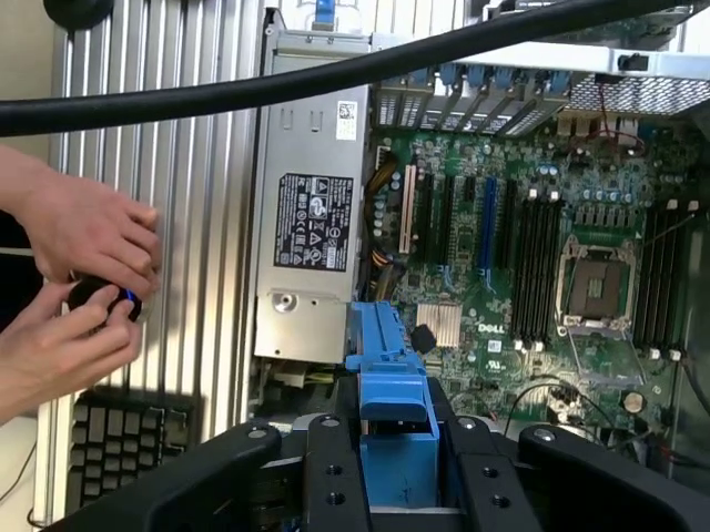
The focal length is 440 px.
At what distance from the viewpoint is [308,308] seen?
11.94 inches

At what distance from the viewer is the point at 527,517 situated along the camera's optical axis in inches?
2.83

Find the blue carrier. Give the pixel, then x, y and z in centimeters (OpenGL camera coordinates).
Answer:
(388, 389), at (0.9, -3.2, -11.9)

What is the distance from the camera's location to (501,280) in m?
0.446

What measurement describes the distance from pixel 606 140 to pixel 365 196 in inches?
9.46

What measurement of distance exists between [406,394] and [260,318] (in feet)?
0.666

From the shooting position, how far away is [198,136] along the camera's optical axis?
1.523 feet

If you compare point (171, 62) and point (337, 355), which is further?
point (171, 62)

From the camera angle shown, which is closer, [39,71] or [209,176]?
[209,176]

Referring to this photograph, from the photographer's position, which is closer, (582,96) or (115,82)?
(582,96)

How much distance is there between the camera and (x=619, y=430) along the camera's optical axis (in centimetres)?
45.0

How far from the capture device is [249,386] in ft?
1.011

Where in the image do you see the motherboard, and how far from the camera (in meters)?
(533, 254), 0.441 meters

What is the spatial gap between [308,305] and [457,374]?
0.724ft

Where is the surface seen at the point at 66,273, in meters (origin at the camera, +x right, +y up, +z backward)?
(-0.293, -0.002, -0.438)

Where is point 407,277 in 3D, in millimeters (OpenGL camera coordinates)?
(54, -7, -449)

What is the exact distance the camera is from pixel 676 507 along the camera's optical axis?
3.01 inches

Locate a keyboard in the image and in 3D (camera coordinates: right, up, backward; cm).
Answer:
(122, 437), at (-24.5, -17.6, -45.6)

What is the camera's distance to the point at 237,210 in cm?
46.9

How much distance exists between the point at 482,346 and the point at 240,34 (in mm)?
412
